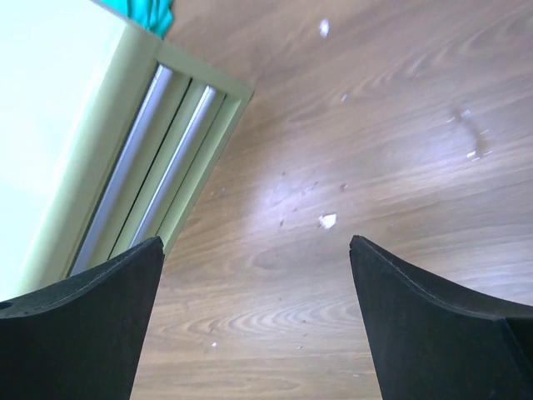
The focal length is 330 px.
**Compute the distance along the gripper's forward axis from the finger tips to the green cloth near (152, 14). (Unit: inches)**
14 in

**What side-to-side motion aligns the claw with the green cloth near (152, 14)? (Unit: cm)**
left: 14 cm

